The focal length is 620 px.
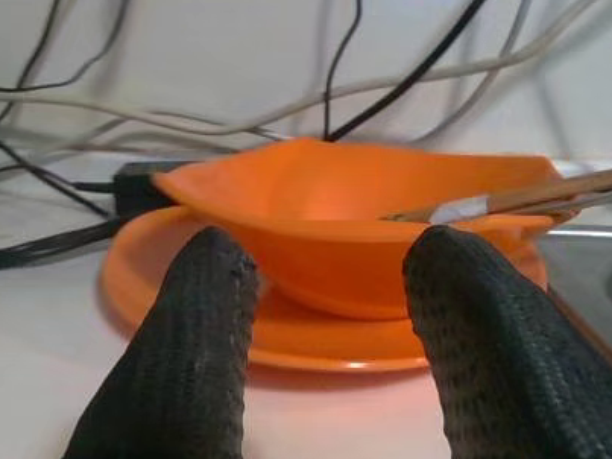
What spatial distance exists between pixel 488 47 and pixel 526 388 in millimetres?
448

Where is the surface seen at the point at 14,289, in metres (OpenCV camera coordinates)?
(-0.150, 0.031, 0.310)

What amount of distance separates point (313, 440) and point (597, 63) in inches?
15.69

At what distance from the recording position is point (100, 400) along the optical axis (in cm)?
6.4

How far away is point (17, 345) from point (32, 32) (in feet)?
1.05

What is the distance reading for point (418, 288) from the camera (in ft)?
0.32

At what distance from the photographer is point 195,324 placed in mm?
72

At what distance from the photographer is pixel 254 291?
9.9cm

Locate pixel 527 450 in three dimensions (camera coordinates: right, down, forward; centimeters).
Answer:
(2.2, 2.2, 6.2)

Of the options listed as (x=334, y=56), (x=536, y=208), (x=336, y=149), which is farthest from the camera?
(x=334, y=56)

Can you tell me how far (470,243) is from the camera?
90 millimetres

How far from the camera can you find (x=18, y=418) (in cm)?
20.8

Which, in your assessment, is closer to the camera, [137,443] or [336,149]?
[137,443]

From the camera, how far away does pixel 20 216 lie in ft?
1.39

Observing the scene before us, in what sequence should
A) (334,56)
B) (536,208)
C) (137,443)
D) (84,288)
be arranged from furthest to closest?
(334,56) > (84,288) > (536,208) > (137,443)

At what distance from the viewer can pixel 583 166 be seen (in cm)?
48.8

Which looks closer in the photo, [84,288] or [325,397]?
[325,397]

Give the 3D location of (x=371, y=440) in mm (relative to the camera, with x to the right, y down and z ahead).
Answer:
(21, 69, 200)

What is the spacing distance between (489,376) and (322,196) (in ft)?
0.96

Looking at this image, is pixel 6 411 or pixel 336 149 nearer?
pixel 6 411

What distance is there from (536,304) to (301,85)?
1.389 ft

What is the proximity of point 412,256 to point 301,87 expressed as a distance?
0.40 m

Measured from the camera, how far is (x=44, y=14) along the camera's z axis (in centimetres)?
47.8
